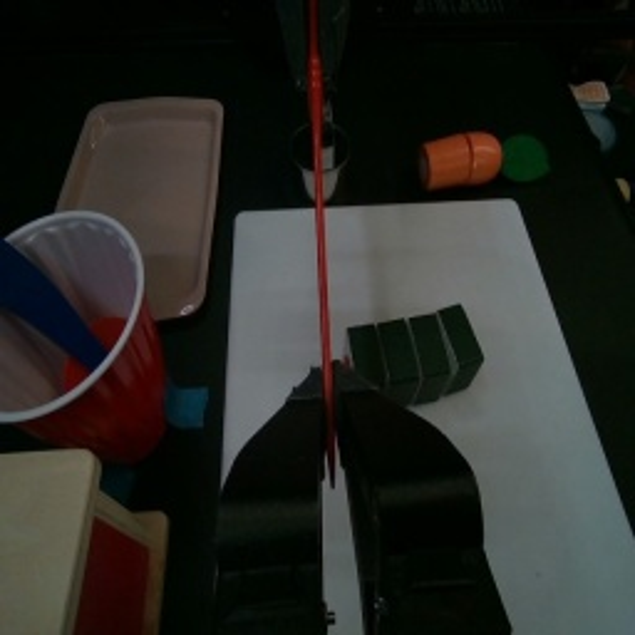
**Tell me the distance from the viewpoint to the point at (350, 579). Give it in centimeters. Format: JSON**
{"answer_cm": 22.7}

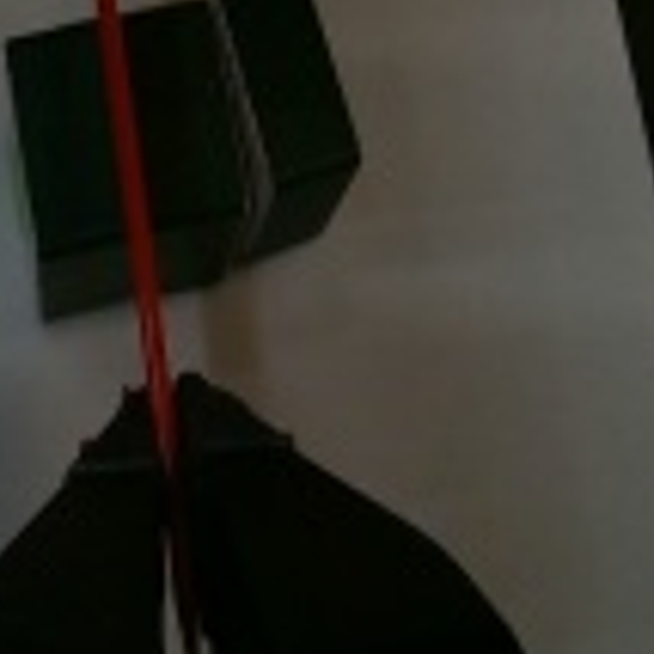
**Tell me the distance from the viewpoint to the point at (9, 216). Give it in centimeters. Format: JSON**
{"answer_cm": 19.5}

